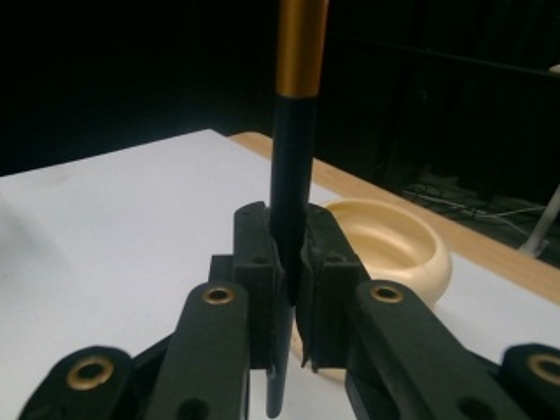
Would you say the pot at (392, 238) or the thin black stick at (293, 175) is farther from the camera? The pot.
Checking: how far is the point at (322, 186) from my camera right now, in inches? 21.9 inches.
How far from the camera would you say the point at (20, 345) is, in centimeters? 25.8 centimeters.
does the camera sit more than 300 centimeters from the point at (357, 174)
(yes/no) No.
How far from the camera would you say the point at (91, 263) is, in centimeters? 33.9 centimeters.
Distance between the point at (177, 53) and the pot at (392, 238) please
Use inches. 42.7 inches.
